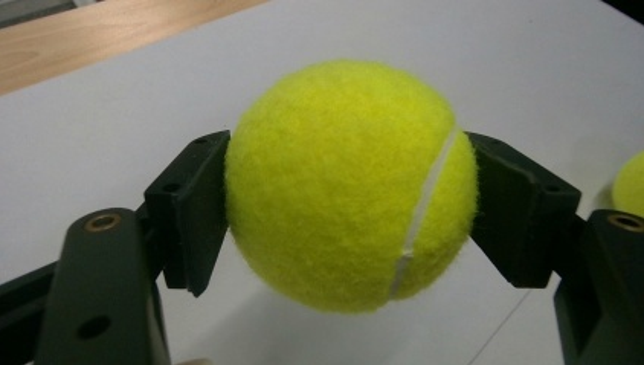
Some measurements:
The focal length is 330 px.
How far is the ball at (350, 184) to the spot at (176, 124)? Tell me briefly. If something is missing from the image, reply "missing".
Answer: Just about 18 centimeters.
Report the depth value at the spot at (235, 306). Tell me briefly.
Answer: Somewhere near 17 centimeters.
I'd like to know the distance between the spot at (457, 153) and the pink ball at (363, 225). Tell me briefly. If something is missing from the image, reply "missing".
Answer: missing
